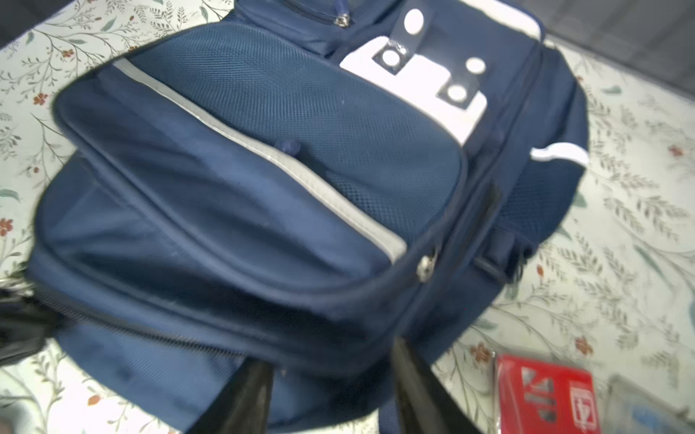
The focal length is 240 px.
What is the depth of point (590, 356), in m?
0.210
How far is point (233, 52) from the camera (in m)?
0.179
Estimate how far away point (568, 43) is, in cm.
34.5
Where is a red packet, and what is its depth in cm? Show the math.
Location: (546, 403)
Endpoints: (497, 394), (593, 394)
Span in pixels = 593 - 497 = 96 px
Physical span ~ 7.7 cm
Distance from the camera = focal length * physical span / span in pixels = 240 * 7.7 / 96 = 19.2 cm
